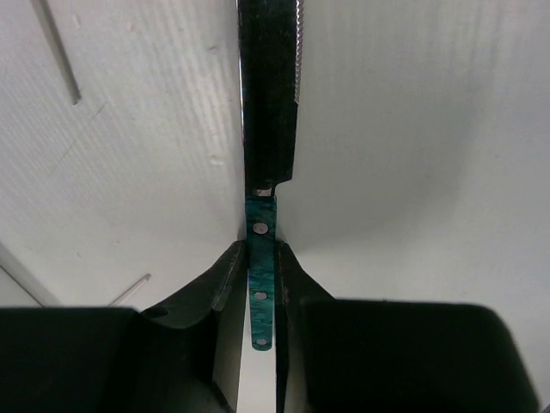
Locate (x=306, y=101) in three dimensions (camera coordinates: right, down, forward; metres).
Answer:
(0.011, -0.034, 0.102)

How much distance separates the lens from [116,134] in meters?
0.12

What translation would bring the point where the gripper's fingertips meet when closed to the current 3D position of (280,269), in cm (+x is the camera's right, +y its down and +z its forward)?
(0.8, 0.2, -4.1)

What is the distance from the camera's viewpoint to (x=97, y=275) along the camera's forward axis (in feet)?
0.57

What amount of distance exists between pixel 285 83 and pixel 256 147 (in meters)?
0.02

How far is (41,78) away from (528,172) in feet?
0.53

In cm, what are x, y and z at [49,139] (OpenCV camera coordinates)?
(-8.1, -2.6, 12.0)

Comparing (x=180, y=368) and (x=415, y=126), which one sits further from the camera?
(x=415, y=126)

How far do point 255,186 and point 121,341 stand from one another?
0.293ft

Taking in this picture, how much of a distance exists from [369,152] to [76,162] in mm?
107

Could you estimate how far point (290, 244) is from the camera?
0.477ft

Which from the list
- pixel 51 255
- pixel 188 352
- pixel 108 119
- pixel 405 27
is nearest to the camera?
pixel 188 352

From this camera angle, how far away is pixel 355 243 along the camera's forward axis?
0.14 metres

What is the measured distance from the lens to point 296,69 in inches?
3.71

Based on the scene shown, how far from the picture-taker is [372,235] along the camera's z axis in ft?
0.45

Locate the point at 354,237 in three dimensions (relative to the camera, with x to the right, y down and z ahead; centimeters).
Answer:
(3.4, 1.1, 13.9)

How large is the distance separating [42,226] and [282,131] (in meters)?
0.12

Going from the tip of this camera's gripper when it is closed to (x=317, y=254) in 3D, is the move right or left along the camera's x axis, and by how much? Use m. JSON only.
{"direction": "right", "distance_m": 0.026}

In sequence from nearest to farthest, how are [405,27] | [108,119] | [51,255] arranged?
[405,27]
[108,119]
[51,255]

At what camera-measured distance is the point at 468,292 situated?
15.7 centimetres

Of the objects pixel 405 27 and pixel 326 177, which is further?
pixel 326 177

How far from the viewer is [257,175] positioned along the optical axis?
0.387ft

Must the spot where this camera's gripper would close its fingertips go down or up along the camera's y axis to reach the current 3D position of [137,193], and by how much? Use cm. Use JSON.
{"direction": "up", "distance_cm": 2.4}

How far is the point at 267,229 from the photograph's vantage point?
133mm

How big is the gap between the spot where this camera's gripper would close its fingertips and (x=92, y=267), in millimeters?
89

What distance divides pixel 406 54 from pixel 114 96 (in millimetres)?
89

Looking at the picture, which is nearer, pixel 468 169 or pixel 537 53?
pixel 537 53
